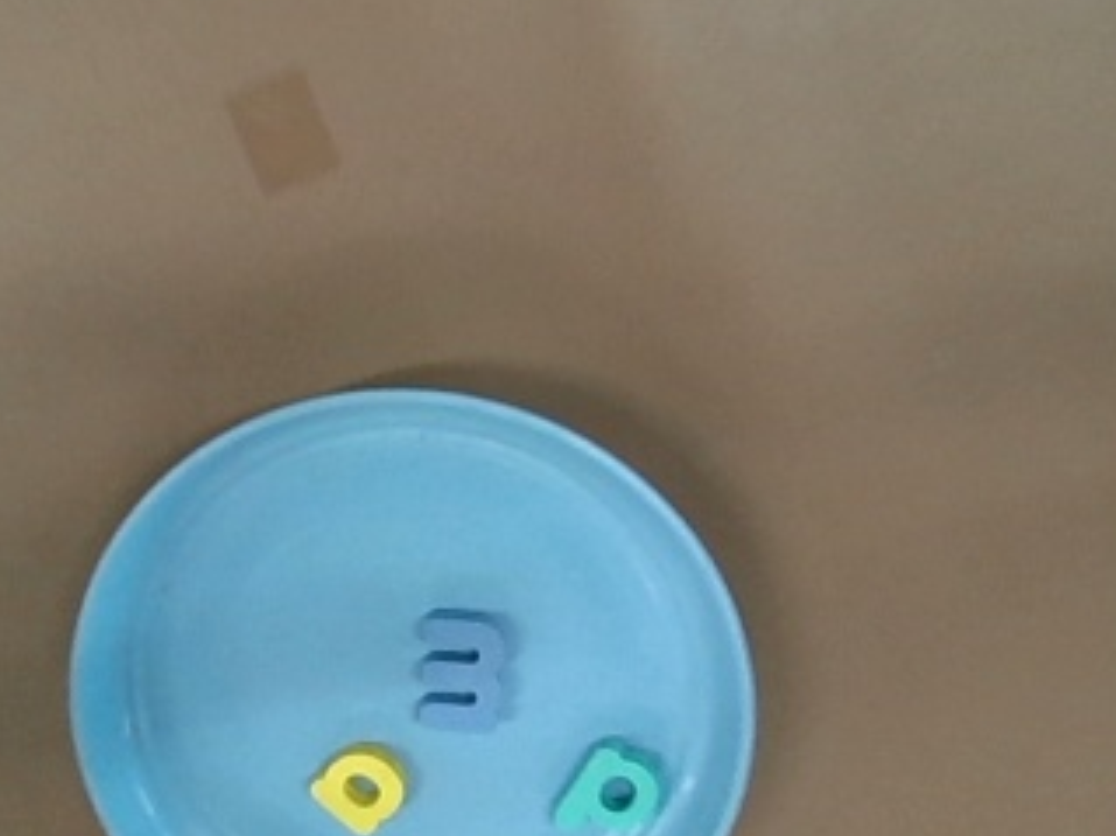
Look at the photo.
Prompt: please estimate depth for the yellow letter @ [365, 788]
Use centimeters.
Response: 42.0 cm from the camera.

